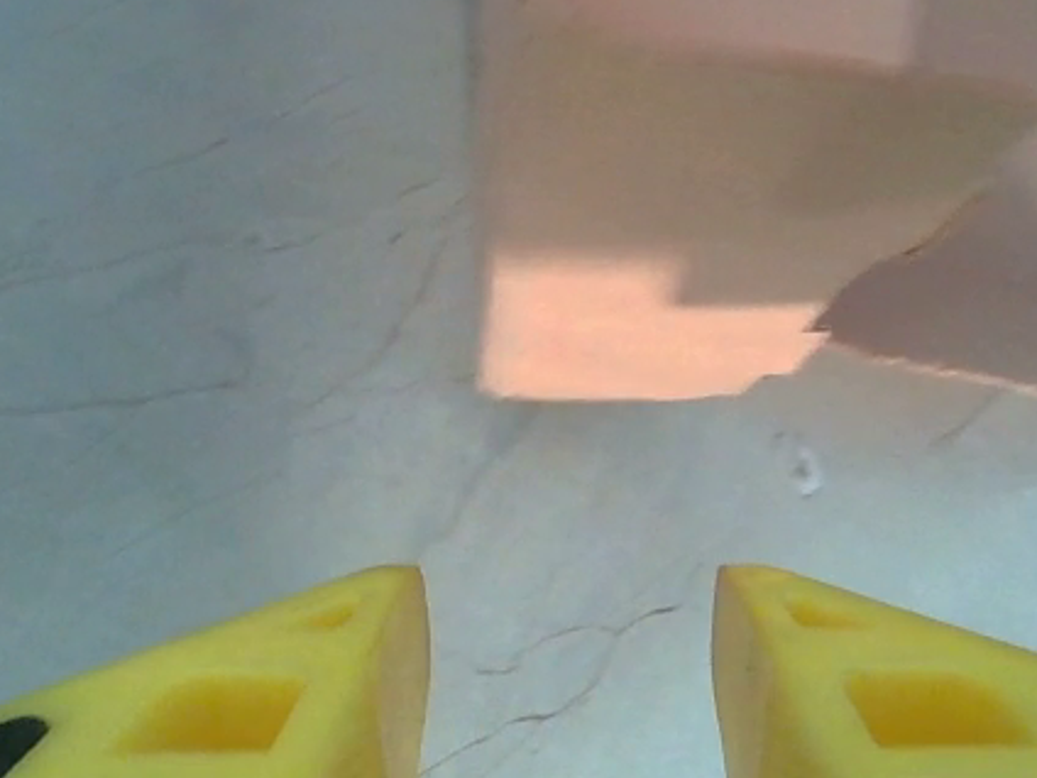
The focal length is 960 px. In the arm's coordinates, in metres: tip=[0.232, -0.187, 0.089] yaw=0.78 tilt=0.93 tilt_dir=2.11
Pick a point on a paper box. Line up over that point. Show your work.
Paper box: at (818, 28)
Spot straight below the gripper: (439, 656)
Error right in the image ≈ 0.008 m
Error up in the image ≈ 0.042 m
Image right, in the arm's axes = (cos(yaw), sin(yaw)) = (cos(0.78), sin(0.78)) = (0.711, 0.703)
Image up, in the arm's axes = (-sin(yaw), cos(yaw)) = (-0.703, 0.711)
Move = error right × image right + error up × image up = 0.008 × (0.711, 0.703) + 0.042 × (-0.703, 0.711) = (-0.024, 0.035) m
Target = tip + move = (0.232, -0.187) + (-0.024, 0.035) = (0.208, -0.152) m
Length of the move = √((-0.024)² + 0.035²) = 0.042 m
Lined up before the move (within 0.02 m)? 0.042 ≥ 0.02, so no
